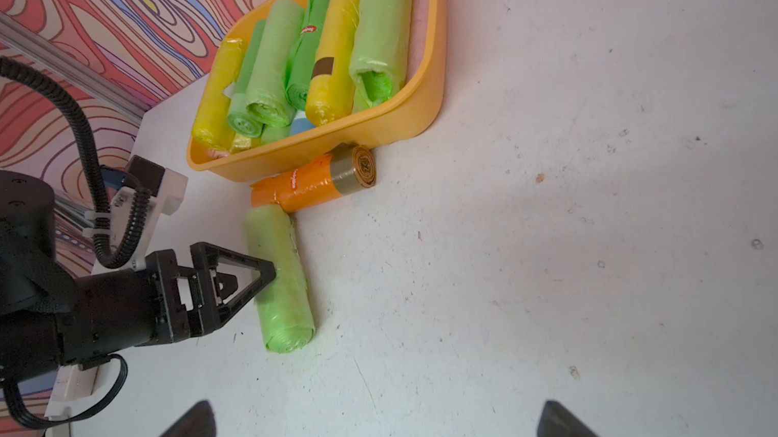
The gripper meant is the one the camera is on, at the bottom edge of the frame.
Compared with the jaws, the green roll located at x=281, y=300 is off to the left.
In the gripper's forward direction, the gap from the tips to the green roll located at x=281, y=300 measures 20.1 centimetres.
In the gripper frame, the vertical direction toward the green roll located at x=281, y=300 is down.
